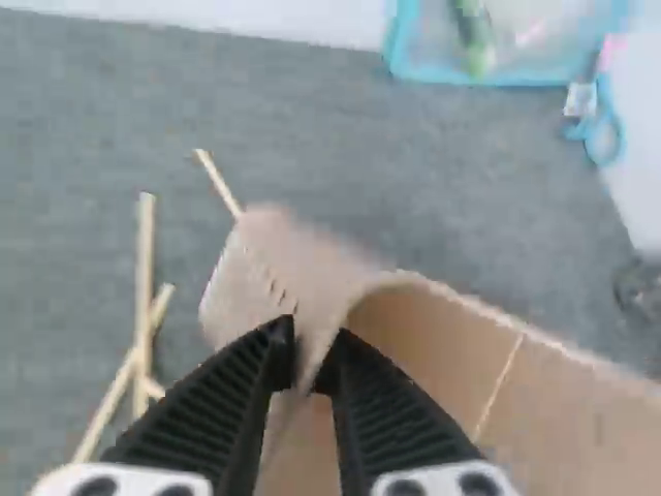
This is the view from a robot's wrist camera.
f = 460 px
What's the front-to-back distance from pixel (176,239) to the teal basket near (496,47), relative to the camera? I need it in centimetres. 14.4
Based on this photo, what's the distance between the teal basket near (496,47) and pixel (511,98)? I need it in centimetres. 5.2
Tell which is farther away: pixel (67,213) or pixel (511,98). pixel (511,98)
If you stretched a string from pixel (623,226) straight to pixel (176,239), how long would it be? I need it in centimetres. 39.6
